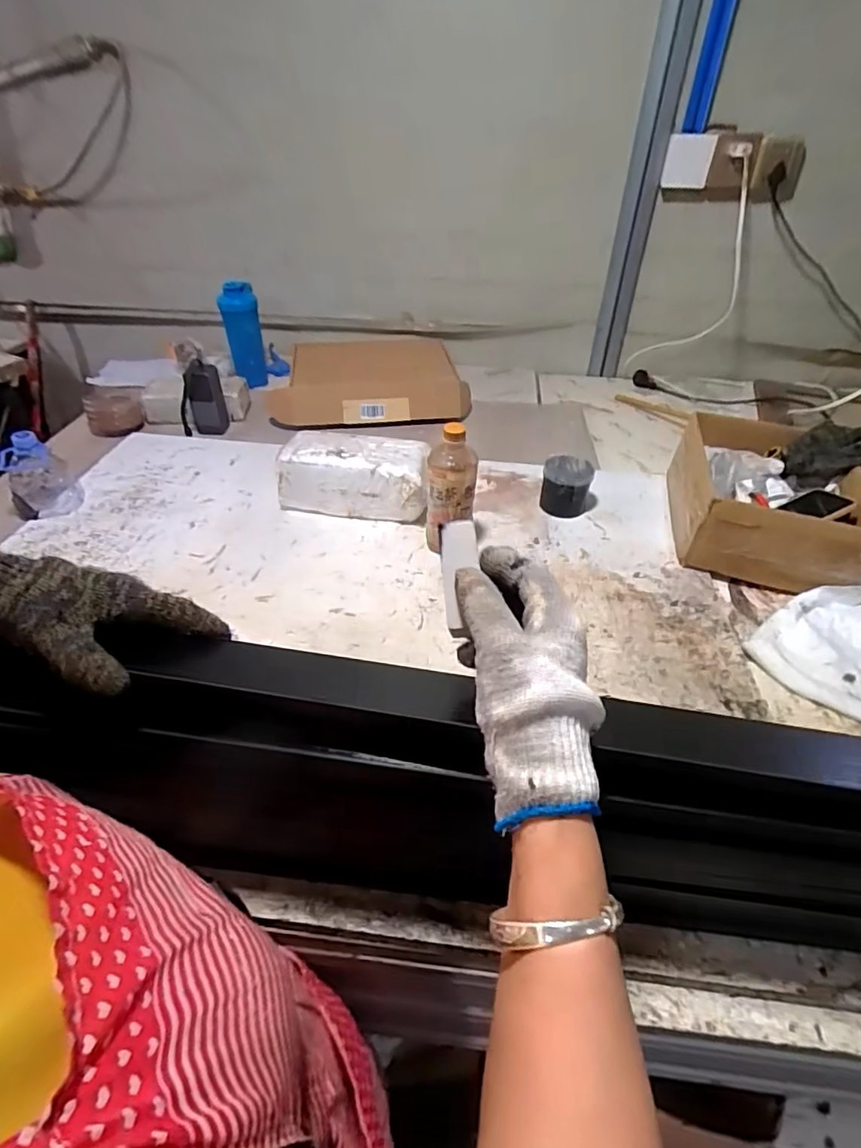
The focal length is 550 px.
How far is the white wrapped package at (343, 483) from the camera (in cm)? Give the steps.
Opposite edges: (277, 468), (425, 483)
Actual span ≈ 24.5 cm
Span in pixels = sqrt((425 - 277)^2 + (483 - 468)^2) = 149 px
Depth = focal length * actual span / span in pixels = 550 * 24.5 / 149 = 90.4 cm
